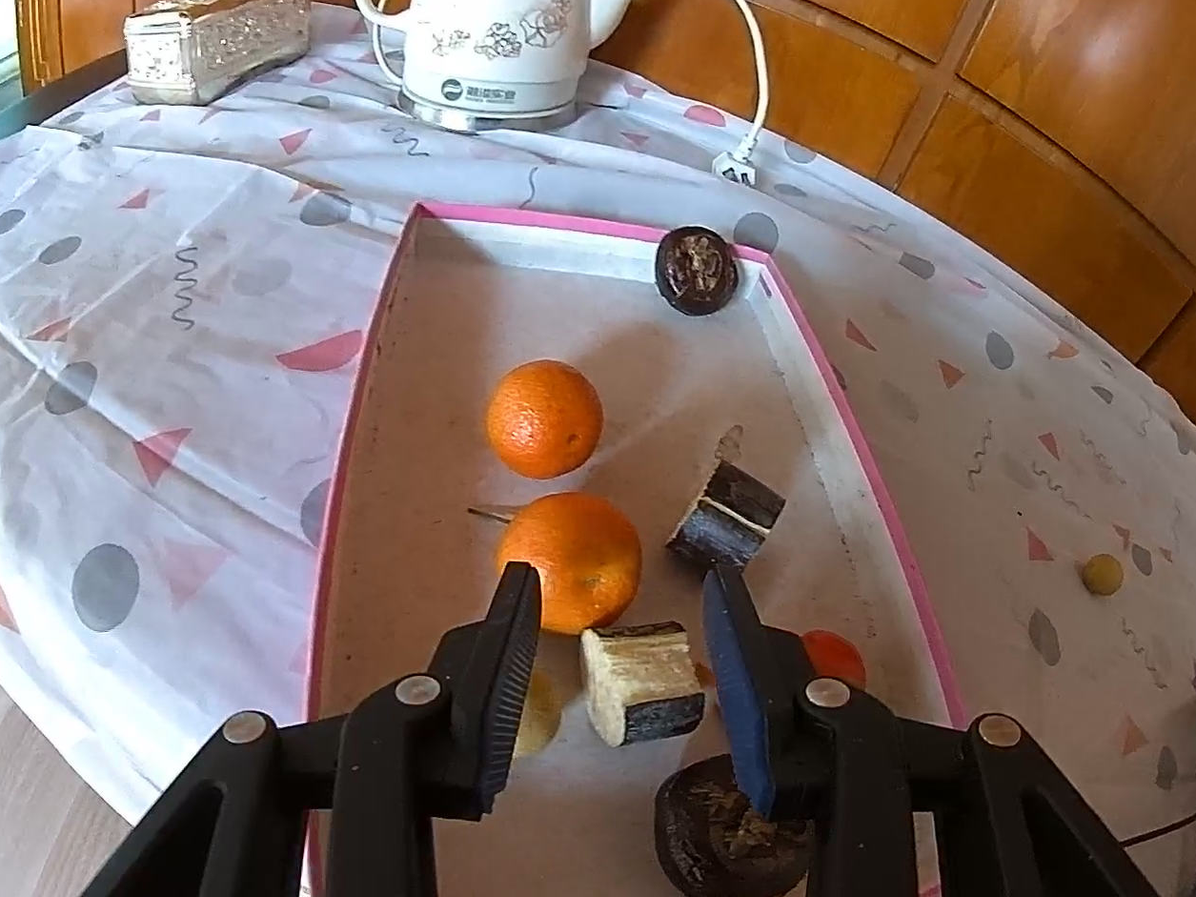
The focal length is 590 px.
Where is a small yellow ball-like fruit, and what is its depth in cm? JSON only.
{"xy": [1103, 574], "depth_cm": 25.2}
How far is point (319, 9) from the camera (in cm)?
48.1
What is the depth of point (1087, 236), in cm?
42.4
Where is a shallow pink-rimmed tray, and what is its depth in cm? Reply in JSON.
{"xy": [843, 424], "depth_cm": 23.2}
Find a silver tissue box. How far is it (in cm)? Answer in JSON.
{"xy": [219, 37], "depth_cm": 33.8}
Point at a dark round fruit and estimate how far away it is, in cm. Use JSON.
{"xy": [698, 269], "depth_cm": 27.4}
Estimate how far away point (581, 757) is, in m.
0.15
